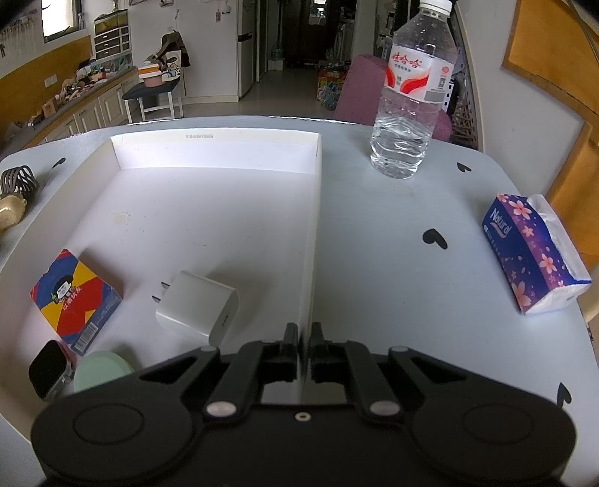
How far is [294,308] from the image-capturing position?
0.193 metres

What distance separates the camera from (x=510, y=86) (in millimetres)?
322

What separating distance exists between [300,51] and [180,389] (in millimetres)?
4395

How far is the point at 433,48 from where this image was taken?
184 mm

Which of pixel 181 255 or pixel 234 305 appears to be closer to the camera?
pixel 234 305

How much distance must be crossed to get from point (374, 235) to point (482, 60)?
52.0 centimetres

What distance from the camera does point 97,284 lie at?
6.60 inches

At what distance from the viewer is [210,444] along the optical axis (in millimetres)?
43

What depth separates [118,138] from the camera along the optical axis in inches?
10.37

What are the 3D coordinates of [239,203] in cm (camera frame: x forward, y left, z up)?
(25.9, 6.3, 5.4)

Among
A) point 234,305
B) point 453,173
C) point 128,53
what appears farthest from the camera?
point 128,53

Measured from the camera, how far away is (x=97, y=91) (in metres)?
1.465

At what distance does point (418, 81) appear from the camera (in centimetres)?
21.1

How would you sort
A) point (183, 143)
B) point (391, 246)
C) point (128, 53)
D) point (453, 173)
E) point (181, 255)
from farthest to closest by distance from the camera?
point (128, 53) → point (453, 173) → point (183, 143) → point (391, 246) → point (181, 255)

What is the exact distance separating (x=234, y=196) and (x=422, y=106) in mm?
212

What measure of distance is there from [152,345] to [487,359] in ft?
0.813

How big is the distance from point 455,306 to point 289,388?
14.8 cm

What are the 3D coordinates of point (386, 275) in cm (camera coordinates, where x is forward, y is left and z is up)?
(21.9, -6.6, -1.3)

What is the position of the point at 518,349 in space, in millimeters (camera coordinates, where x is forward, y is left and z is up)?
(177, -181, -76)

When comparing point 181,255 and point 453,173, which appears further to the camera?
point 453,173

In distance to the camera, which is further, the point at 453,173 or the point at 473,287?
the point at 453,173

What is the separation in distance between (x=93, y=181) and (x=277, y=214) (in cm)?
23.0

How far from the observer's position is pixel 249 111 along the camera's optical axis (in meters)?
2.153
